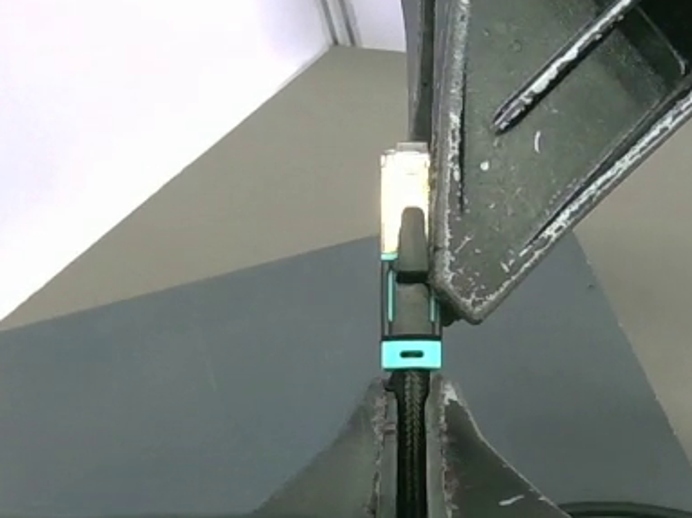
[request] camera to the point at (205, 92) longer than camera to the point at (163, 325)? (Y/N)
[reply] Y
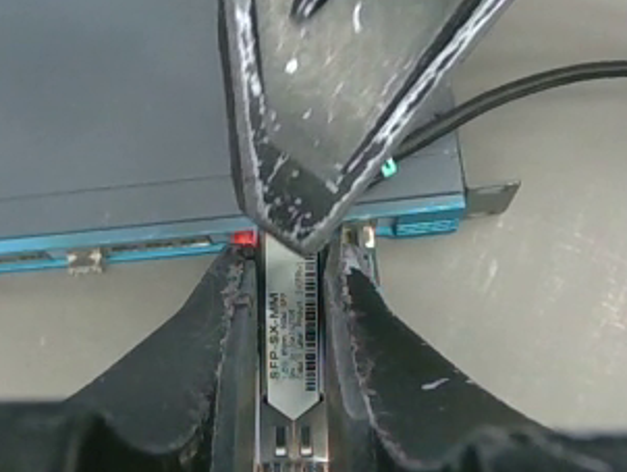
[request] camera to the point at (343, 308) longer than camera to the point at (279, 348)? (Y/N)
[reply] N
